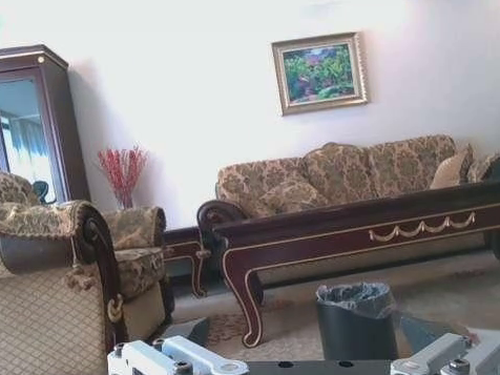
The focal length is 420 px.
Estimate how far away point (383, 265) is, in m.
2.913
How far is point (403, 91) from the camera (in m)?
3.786
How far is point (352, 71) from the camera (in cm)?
373.6
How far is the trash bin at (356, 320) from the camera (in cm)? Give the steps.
True size ≈ 20.5 cm
Endpoints: (318, 322), (392, 320)
Size in pixels = sqrt((392 - 318)^2 + (322 - 320)^2) = 74 px
Depth = focal length * true size / size in pixels = 420 * 20.5 / 74 = 116.4 cm
